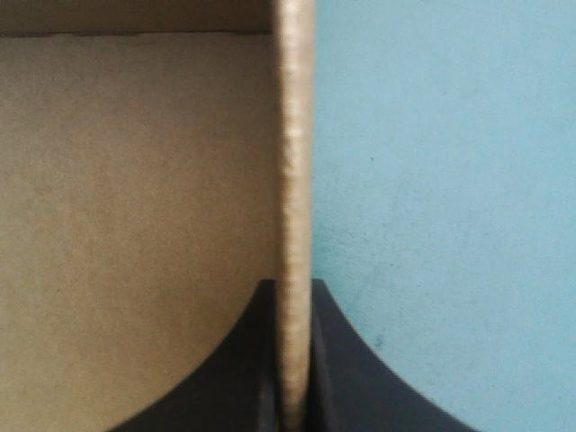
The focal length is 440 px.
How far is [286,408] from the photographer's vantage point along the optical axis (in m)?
0.083

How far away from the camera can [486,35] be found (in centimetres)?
39.5

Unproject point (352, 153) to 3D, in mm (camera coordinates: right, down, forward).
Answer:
(55, -35, 374)

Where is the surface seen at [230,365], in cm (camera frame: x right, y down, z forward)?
(-1.0, 3.0, 7.8)

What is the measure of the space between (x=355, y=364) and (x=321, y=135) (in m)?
0.311

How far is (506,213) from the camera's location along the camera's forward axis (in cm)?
35.6

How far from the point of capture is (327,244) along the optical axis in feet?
1.170

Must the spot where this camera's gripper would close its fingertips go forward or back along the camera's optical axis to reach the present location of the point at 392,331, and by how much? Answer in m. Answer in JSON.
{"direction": "forward", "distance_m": 0.216}

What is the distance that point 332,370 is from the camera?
7.8 cm

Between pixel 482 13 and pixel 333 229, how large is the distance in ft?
0.780

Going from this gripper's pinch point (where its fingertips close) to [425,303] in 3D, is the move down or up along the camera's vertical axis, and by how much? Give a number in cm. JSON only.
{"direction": "down", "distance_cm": 5.1}

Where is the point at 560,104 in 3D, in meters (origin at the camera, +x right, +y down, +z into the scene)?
(0.229, -0.076, 0.376)

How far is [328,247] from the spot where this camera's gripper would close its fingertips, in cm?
23.6

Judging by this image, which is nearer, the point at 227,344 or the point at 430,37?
the point at 227,344

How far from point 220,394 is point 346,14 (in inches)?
15.55

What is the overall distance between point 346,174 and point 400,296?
4.18 inches

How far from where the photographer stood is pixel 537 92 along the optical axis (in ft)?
1.245

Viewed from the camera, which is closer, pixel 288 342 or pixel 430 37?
pixel 288 342

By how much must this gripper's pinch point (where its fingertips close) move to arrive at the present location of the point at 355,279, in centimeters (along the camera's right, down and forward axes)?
(5.3, 3.4, 22.6)

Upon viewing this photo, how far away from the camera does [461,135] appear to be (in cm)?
37.4

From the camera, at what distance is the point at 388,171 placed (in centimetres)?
36.9

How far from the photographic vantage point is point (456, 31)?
15.63 inches

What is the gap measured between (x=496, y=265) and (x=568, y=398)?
10.3 centimetres

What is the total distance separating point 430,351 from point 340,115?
0.201 m
